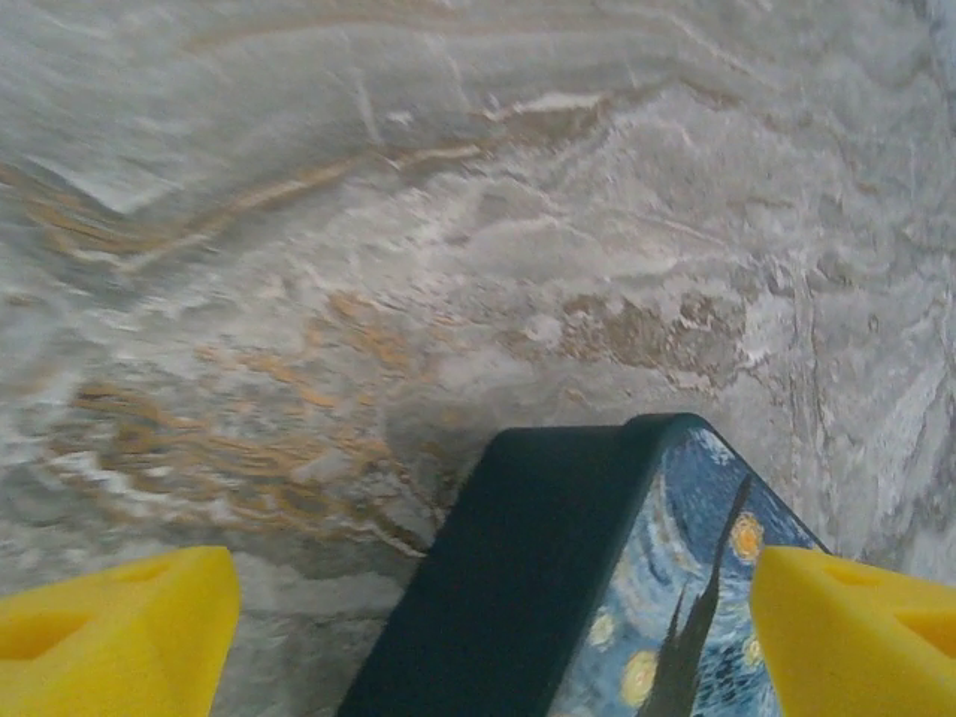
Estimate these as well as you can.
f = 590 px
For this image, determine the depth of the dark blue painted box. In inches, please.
5.1 inches

